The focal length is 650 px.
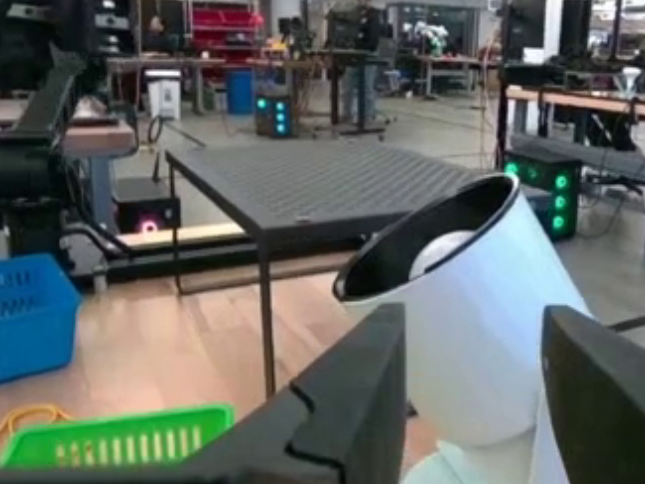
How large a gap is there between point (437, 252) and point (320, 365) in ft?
0.835

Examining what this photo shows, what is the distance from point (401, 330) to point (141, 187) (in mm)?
2749

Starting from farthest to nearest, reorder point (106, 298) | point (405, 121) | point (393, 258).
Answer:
point (405, 121), point (106, 298), point (393, 258)

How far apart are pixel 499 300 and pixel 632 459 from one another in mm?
210

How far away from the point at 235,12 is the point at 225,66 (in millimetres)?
418

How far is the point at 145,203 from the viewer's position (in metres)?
2.550

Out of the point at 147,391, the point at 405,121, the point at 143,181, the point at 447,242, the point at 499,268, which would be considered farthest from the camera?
the point at 405,121

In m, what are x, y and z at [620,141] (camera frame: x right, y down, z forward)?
(1.616, -0.545, 3.297)

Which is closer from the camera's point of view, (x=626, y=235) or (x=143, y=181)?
(x=143, y=181)

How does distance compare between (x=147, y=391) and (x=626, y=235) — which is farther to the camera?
(x=626, y=235)

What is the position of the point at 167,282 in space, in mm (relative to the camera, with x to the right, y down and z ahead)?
(-167, 44, 750)

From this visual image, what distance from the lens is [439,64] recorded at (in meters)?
5.144

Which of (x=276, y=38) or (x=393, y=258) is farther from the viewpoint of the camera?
(x=276, y=38)

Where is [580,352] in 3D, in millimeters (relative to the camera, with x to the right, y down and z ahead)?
(35, 15, 84)

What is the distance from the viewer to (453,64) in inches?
201.18

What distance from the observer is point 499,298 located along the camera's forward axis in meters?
0.276

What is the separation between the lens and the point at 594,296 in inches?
107.05

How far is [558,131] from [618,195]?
21.80 inches

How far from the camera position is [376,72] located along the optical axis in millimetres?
5202

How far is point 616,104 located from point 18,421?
3160 millimetres

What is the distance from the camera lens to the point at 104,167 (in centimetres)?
197.5

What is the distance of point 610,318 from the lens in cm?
249.2

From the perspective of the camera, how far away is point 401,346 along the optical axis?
92mm
